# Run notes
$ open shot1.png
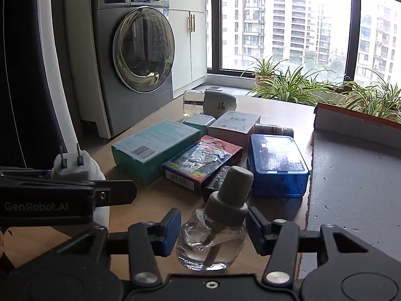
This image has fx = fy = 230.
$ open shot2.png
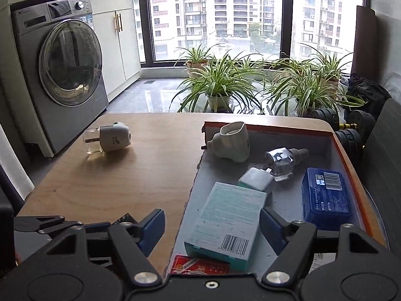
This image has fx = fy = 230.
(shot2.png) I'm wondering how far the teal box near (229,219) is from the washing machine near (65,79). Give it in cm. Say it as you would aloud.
one hundred sixteen centimetres

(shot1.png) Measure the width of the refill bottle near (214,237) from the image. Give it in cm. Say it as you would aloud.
three centimetres

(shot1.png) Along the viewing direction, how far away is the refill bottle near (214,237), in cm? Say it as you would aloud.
twelve centimetres

